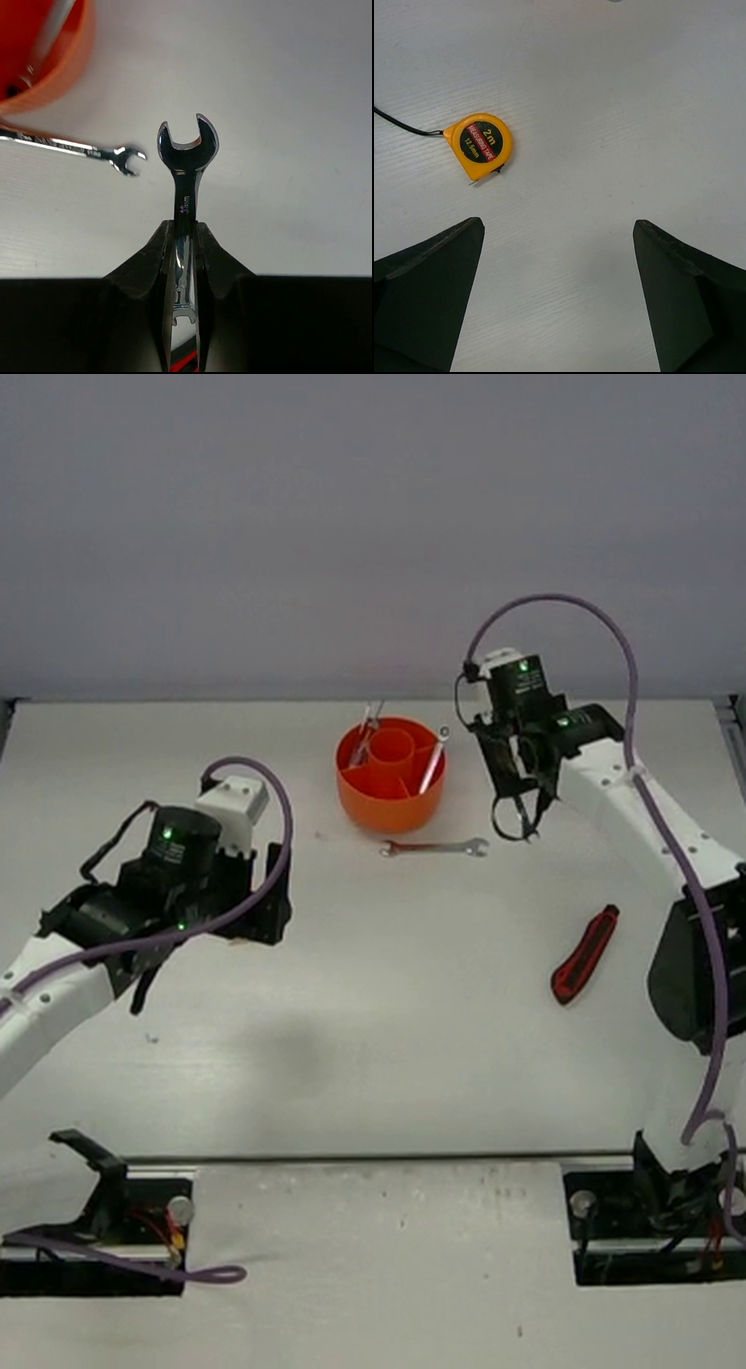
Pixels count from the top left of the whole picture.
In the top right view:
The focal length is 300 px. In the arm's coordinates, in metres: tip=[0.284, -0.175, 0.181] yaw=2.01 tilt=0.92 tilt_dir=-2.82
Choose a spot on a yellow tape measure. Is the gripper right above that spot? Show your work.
Yellow tape measure: pixel (482, 145)
Where the gripper would land: (539, 211)
Offset right in the image ≈ -0.055 m
Offset up in the image ≈ 0.064 m
Image right, in the arm's axes = (cos(yaw), sin(yaw)) = (cos(2.01), sin(2.01)) = (-0.425, 0.905)
Image up, in the arm's axes = (-sin(yaw), cos(yaw)) = (-0.905, -0.425)
Move = offset right × image right + offset up × image up = -0.055 × (-0.425, 0.905) + 0.064 × (-0.905, -0.425) = (-0.035, -0.077) m
Target = tip + move = (0.284, -0.175) + (-0.035, -0.077) = (0.249, -0.252) m
Length of the move = √((-0.035)² + (-0.077)²) = 0.085 m
Lined up (within 0.02 m)? 0.085 ≥ 0.02, so no
